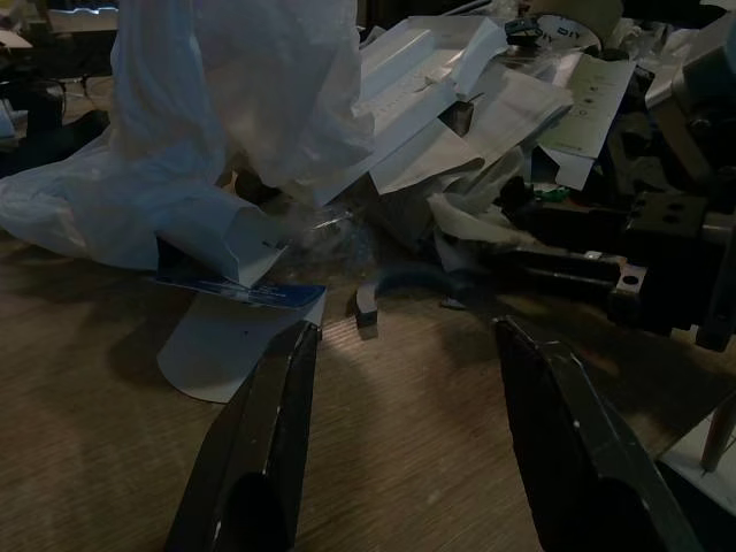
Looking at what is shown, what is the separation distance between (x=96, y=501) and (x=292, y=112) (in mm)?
176

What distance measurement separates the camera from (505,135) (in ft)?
0.987

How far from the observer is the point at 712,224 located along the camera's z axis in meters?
0.198

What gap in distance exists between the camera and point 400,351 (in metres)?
0.237

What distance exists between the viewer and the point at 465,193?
27.8cm

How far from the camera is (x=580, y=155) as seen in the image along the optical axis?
322mm

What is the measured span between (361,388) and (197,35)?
6.70 inches

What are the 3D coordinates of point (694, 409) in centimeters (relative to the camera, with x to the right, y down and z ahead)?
(15.1, 6.3, 21.8)

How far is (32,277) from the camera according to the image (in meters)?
0.264

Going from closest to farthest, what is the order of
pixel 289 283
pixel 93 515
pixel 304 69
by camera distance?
1. pixel 93 515
2. pixel 304 69
3. pixel 289 283

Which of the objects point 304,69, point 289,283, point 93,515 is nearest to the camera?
point 93,515

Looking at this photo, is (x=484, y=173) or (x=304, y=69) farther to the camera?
(x=484, y=173)

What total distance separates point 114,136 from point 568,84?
0.316 m

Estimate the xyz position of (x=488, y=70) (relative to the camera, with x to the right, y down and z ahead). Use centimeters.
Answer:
(8.6, -15.2, 34.7)

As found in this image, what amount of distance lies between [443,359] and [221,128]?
155 millimetres

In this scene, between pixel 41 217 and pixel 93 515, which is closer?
pixel 93 515

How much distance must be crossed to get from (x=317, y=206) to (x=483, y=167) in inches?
4.07

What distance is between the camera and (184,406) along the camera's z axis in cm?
20.0

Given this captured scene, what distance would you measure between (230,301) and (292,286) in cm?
3.6

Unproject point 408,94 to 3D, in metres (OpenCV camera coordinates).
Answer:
(0.024, -0.120, 0.311)

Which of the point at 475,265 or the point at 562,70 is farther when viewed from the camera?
the point at 562,70

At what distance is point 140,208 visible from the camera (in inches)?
8.95

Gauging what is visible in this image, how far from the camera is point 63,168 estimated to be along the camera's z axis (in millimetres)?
275
